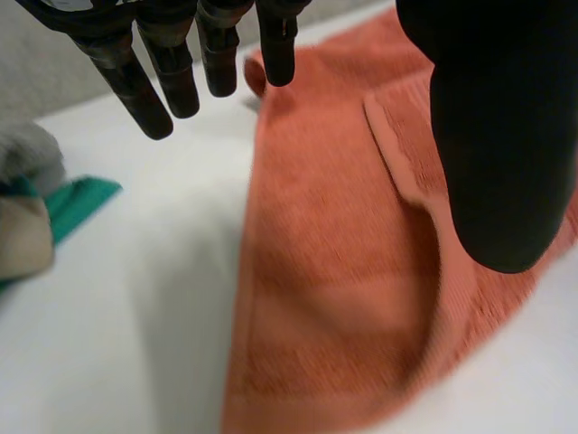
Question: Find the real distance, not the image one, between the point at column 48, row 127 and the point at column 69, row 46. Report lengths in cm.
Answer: 12.9 centimetres.

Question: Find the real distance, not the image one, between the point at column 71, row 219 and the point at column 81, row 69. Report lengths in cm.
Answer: 38.7 centimetres.

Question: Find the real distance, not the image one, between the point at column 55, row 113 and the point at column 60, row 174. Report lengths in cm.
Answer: 28.9 centimetres.

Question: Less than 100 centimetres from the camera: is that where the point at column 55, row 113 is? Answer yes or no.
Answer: Yes.

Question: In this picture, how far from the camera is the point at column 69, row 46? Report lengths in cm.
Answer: 53.8 centimetres.

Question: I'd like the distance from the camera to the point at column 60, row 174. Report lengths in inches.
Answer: 13.9 inches.

